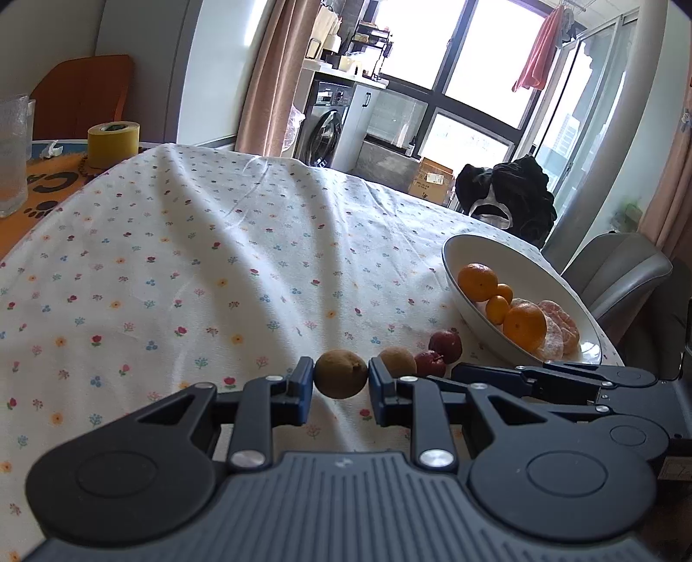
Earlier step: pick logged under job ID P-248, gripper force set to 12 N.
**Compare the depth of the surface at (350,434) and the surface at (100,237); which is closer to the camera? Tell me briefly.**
Looks like the surface at (350,434).

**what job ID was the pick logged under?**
The pick was logged under job ID P-248.

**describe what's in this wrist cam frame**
A black gripper has its jaws around a round brown item over a table with a floral cloth, with a few more small round items and a white dish of fruit nearby, and a washing machine and bright windows behind.

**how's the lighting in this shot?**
Backlit, with blown-out windows and a dimmer foreground

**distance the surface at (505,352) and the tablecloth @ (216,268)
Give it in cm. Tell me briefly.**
My estimate is 23.3 centimeters.

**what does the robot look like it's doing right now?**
The gripper seems to be picking up or holding a small round brown fruit between its fingers.

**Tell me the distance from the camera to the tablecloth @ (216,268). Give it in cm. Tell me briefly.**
Somewhere near 22.8 centimeters.

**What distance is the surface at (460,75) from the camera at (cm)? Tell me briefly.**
The camera is 211.1 centimeters from the surface at (460,75).

